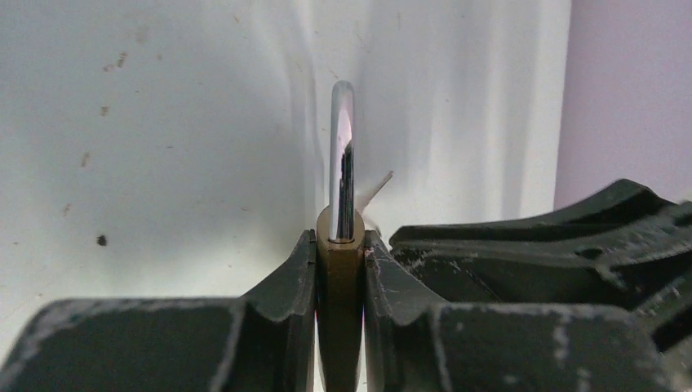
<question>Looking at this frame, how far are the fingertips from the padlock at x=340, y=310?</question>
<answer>4.4 centimeters</answer>
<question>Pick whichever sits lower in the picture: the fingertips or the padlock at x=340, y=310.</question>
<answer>the padlock at x=340, y=310</answer>
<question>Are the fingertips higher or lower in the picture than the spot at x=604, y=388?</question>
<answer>higher</answer>
